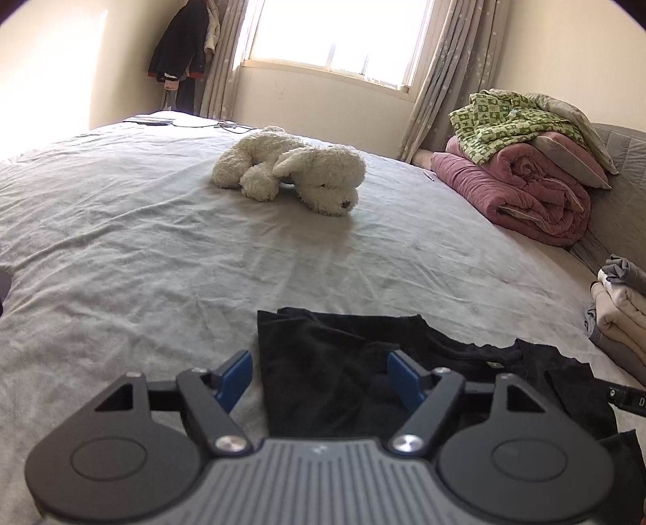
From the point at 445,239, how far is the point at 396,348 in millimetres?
386

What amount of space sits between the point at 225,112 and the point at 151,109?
642 mm

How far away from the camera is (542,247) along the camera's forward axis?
0.774 meters

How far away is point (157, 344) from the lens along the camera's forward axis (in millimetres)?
193

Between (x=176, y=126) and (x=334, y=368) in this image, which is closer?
(x=334, y=368)

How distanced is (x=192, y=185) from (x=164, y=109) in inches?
86.93

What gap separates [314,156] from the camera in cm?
45.5

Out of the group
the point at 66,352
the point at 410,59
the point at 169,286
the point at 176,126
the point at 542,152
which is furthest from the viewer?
the point at 410,59

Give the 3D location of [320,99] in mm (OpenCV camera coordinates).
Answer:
(9, -1488, 2115)

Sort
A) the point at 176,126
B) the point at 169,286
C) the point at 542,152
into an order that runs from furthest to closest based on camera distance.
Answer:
the point at 176,126
the point at 542,152
the point at 169,286

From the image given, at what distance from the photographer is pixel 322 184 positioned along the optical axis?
481 millimetres

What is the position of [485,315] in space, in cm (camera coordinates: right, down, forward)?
(21.3, 4.0, 34.5)

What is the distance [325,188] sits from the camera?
484 mm

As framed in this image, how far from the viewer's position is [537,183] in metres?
0.790

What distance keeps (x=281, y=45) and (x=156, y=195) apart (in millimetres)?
2436

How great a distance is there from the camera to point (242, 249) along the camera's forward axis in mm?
334

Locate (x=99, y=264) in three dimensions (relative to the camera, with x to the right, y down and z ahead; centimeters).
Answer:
(-21.9, -1.9, 24.2)

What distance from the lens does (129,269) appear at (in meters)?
0.251

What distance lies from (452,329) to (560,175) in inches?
37.90

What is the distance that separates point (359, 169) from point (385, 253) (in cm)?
16.6

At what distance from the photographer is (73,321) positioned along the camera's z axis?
7.04 inches

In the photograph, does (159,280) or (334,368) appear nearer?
(334,368)

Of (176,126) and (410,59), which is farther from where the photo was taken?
(410,59)
